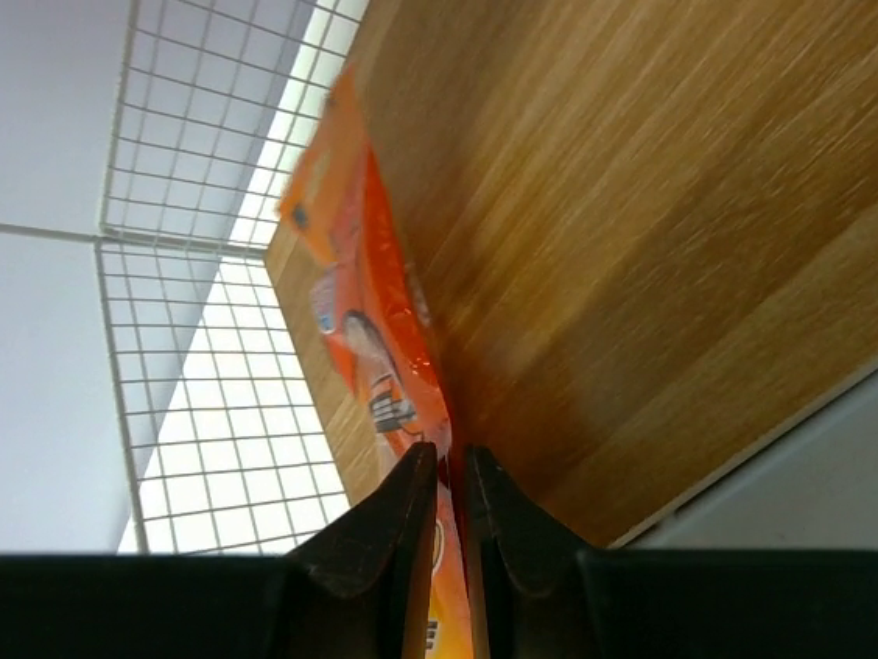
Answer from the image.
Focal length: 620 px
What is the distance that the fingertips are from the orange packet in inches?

Estimated at 1.7 inches.

